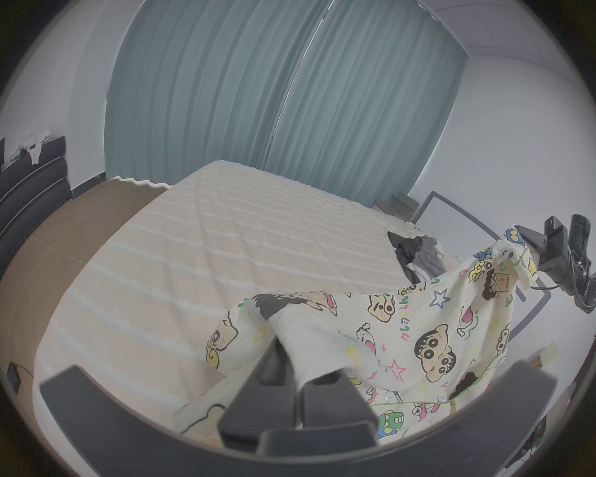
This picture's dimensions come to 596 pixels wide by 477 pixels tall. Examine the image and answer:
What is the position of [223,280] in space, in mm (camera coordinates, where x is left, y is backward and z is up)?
(150, -305, -86)

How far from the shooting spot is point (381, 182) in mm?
1563

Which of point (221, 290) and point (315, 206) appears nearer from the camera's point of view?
point (221, 290)

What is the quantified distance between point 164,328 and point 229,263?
0.190 meters

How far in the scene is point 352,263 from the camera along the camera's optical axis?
533 mm

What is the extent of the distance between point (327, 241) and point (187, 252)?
0.447m

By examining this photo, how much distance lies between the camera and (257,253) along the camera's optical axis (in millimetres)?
409

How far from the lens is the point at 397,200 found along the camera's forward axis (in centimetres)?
169.5

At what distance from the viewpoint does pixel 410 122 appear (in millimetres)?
1176

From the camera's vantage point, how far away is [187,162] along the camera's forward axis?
1.162 meters

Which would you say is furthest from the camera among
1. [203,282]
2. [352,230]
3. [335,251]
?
[352,230]

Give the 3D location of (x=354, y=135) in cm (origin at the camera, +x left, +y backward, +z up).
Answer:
(-50.4, -122.9, 90.8)

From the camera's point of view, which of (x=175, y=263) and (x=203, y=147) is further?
(x=203, y=147)

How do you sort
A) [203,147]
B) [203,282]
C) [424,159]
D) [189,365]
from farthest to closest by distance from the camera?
[424,159]
[203,147]
[203,282]
[189,365]

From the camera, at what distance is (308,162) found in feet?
4.371

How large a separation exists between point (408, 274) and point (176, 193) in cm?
97.4

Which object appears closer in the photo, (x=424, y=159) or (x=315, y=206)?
(x=315, y=206)

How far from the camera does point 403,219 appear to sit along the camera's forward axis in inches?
63.81

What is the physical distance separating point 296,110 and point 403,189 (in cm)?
146.8

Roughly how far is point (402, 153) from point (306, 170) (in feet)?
3.473

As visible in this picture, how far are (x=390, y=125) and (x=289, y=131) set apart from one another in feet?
3.172

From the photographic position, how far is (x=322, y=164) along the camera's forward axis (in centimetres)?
135.7

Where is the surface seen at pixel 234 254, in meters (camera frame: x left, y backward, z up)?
(0.152, -0.375, -0.040)
